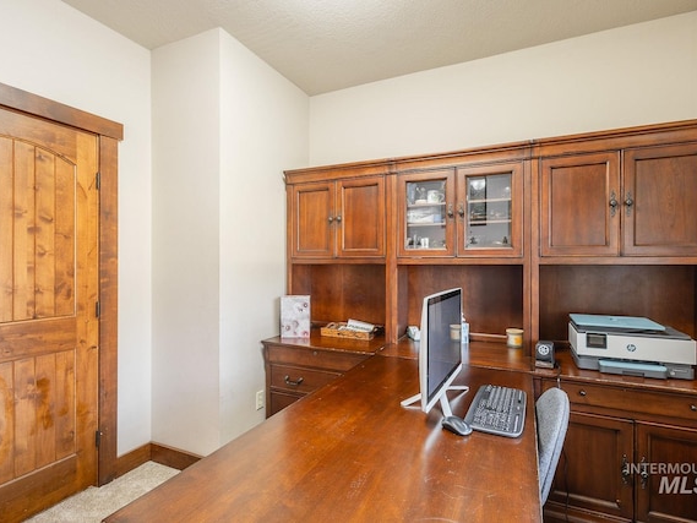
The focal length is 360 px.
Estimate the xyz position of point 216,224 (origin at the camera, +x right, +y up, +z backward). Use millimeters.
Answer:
(-859, 239, -2380)

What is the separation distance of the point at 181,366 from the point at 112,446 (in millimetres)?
613

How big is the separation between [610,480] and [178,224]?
9.64ft

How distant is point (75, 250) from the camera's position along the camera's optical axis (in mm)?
2196

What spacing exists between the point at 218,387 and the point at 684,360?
8.46ft

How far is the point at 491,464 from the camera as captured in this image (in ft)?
3.57

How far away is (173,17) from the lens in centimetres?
226

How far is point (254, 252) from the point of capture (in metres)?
2.65

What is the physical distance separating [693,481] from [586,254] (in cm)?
118

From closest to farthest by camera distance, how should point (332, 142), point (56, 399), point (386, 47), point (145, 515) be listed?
point (145, 515)
point (56, 399)
point (386, 47)
point (332, 142)

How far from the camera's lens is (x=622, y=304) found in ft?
7.37

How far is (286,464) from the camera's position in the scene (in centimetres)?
109

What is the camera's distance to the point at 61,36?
2138 mm

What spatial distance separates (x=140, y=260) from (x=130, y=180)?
0.55 metres

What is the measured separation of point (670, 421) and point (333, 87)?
3158 mm

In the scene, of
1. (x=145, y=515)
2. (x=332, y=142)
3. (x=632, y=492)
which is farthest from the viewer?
(x=332, y=142)

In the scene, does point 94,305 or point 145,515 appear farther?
point 94,305

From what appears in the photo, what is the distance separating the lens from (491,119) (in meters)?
2.65

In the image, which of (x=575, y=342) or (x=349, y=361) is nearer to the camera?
(x=575, y=342)

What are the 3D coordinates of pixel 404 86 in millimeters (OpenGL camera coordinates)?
(459, 1420, -2935)

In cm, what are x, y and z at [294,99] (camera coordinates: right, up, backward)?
(-45, 137, -309)

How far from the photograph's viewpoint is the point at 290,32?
2377 millimetres

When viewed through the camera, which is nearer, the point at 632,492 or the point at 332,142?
the point at 632,492
